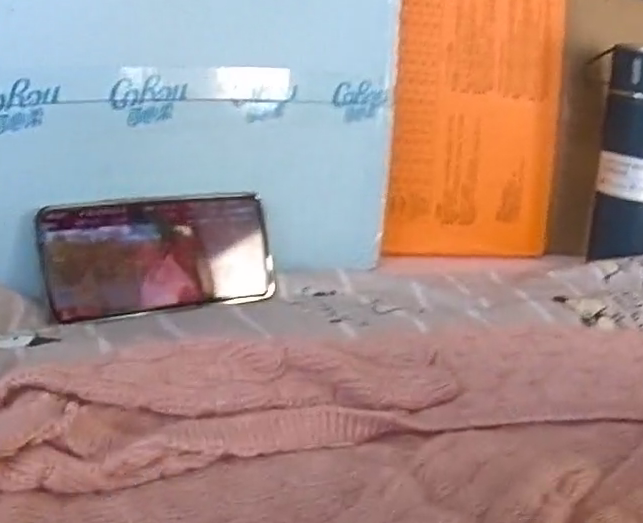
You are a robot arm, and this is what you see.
the pink knit sweater near 375,473 depth (from camera):
268mm
pixel 266,395 depth (from camera):
304mm
pixel 460,487 depth (from camera):
259mm
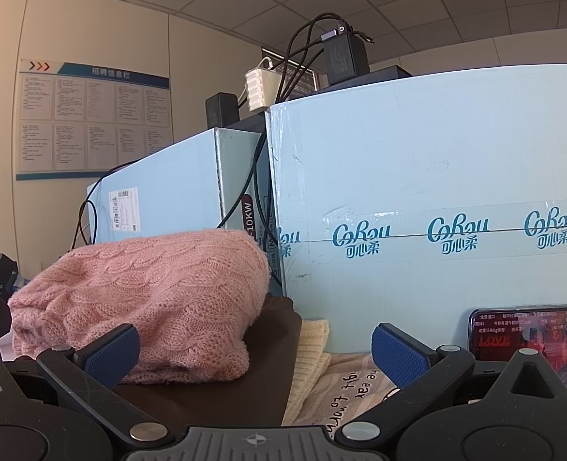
pixel 235,384 depth (from camera):
207mm
the brown garment near 227,388 depth (from camera):
203mm
pixel 313,167 depth (from camera):
333mm
